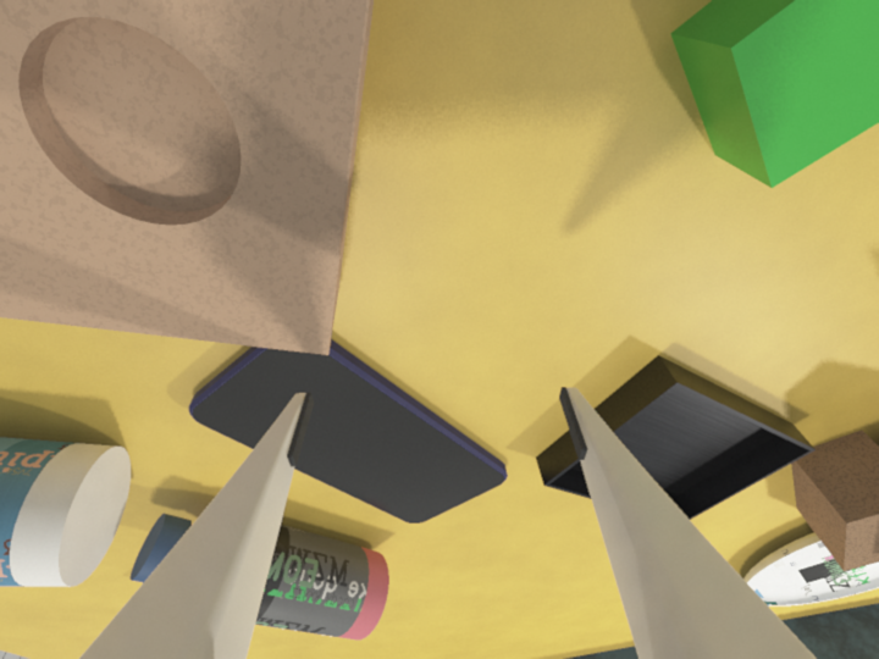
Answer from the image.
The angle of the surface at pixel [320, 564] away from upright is 2°.
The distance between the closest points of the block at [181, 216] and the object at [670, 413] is 135 mm.
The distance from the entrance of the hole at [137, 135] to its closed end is 7 mm.
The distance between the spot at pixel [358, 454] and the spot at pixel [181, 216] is 135 mm.
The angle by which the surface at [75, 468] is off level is 81°.
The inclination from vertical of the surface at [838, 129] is 90°.
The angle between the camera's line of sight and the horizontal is 50°.
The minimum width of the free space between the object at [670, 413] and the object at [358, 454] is 17 mm.
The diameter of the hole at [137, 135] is 39 mm.
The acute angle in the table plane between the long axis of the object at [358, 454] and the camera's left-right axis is 51°.
